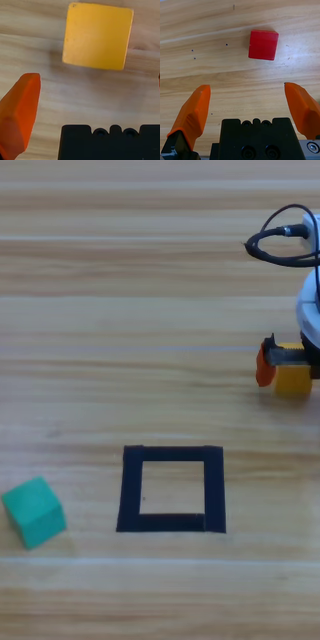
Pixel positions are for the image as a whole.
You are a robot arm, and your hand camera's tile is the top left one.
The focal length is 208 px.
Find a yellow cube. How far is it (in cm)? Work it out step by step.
Position in the image: (97, 36)
Endpoints: (64, 31), (128, 40)
Span in pixels = sqrt((128 - 64)^2 + (40 - 31)^2) = 65 px
Physical span: about 3.9 cm
Depth = focal length * physical span / span in pixels = 208 * 3.9 / 65 = 12.5 cm
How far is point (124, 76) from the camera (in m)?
0.17
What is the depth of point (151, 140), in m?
0.07
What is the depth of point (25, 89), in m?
0.12
